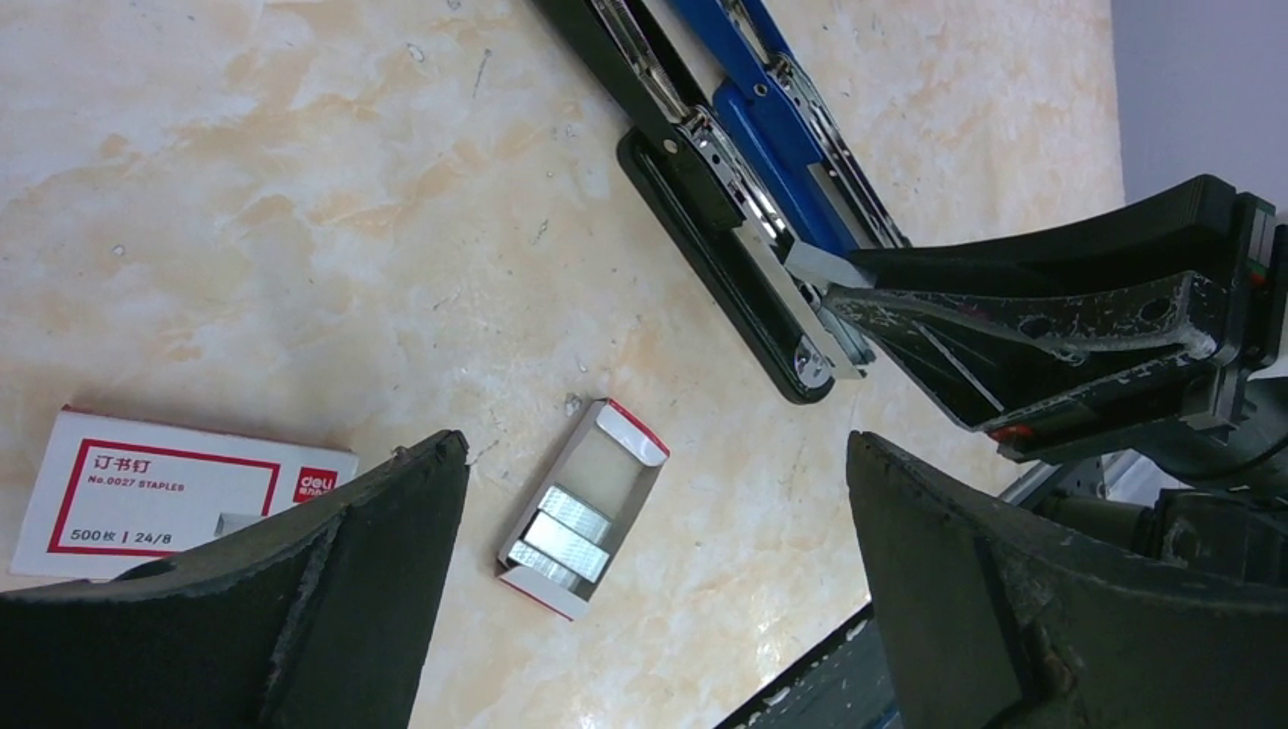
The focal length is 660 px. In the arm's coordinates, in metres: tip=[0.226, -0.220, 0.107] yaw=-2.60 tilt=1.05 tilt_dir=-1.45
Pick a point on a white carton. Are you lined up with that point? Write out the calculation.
White carton: at (149, 486)
Where the gripper would land if it went straight down: (492, 430)
Offset right in the picture ≈ -0.095 m
Offset up in the picture ≈ -0.011 m
Picture right, in the arm's axes = (cos(yaw), sin(yaw)) = (cos(-2.60), sin(-2.60)) = (-0.857, -0.516)
Picture up, in the arm's axes = (-sin(yaw), cos(yaw)) = (0.516, -0.857)
Move = offset right × picture right + offset up × picture up = -0.095 × (-0.857, -0.516) + (-0.011) × (0.516, -0.857) = (0.076, 0.058) m
New position = tip + move = (0.226, -0.220) + (0.076, 0.058) = (0.302, -0.162) m
Length of the move = √(0.076² + 0.058²) = 0.096 m
Lined up (within 0.02 m)? 0.096 ≥ 0.02, so no
